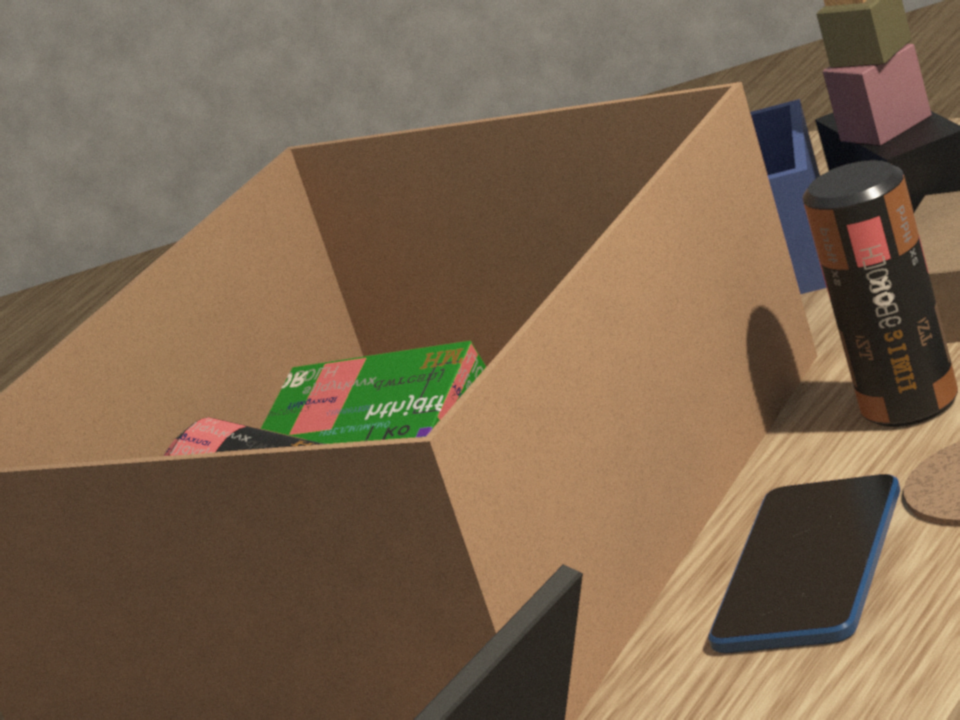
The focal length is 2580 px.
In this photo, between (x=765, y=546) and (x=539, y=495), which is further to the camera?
(x=765, y=546)

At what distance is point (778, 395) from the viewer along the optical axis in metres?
1.42

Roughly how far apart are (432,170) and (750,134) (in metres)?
0.20

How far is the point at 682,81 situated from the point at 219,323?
2877 mm

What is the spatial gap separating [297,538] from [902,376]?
36.3 cm

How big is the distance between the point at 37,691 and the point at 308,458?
0.784 feet

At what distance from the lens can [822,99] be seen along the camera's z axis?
157.11 inches

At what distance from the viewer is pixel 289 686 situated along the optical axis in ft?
3.94

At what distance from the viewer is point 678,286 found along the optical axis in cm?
132.1

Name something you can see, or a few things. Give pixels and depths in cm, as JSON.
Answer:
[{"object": "can", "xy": [881, 293], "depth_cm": 132.6}, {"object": "cube", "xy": [863, 32], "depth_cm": 152.0}]

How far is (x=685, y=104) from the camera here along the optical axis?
56.17 inches

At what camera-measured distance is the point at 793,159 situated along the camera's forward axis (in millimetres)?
1659

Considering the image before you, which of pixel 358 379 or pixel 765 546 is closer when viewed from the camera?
pixel 765 546

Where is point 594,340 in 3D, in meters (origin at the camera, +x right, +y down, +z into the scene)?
(0.055, -0.009, 1.236)

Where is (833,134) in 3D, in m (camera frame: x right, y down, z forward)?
(0.218, -0.139, 1.593)

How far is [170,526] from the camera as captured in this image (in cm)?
118.5

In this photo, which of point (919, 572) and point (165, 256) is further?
point (165, 256)

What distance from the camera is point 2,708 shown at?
1.29 m
